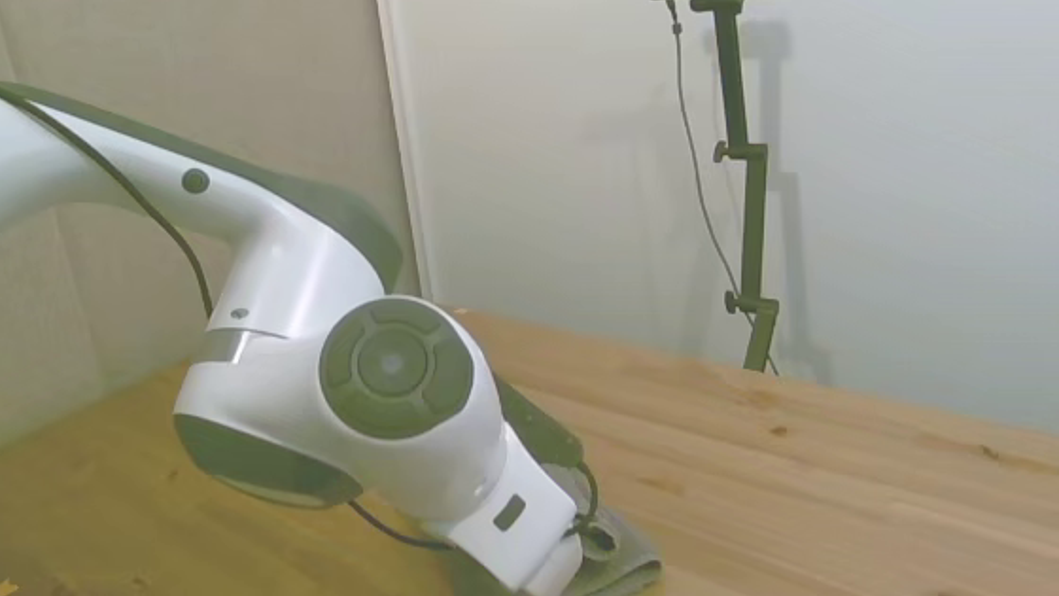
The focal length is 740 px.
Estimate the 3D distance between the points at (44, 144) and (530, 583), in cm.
36.5
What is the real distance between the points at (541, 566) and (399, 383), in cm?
19.6
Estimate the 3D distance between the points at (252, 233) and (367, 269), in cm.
7.0
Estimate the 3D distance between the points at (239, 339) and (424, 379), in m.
0.114
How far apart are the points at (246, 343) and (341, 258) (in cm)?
7.1
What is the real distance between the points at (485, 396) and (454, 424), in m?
0.024
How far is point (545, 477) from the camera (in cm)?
44.8
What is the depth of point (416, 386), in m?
0.336
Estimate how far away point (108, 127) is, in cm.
38.4
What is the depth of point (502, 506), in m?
0.438
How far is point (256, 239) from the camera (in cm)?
43.0
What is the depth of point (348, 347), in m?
0.344
